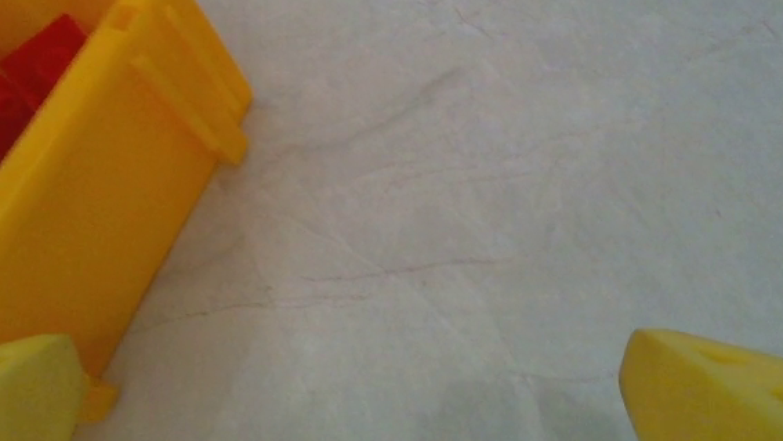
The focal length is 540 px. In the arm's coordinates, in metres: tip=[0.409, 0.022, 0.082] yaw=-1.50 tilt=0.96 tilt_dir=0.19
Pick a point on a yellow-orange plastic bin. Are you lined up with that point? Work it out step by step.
Yellow-orange plastic bin: at (58, 250)
Where the gripper would land if lowered straight down: (391, 394)
Gap right in the image ≈ -0.073 m
Gap up in the image ≈ 0.029 m
Image right, in the arm's axes = (cos(yaw), sin(yaw)) = (cos(-1.50), sin(-1.50)) = (0.071, -0.997)
Image up, in the arm's axes = (-sin(yaw), cos(yaw)) = (0.997, 0.071)
Move = gap right × image right + gap up × image up = -0.073 × (0.071, -0.997) + 0.029 × (0.997, 0.071) = (0.024, 0.075) m
Target = tip + move = (0.409, 0.022) + (0.024, 0.075) = (0.433, 0.097) m
Length of the move = √(0.024² + 0.075²) = 0.079 m
Lined up (within 0.02 m)? 0.079 ≥ 0.02, so no
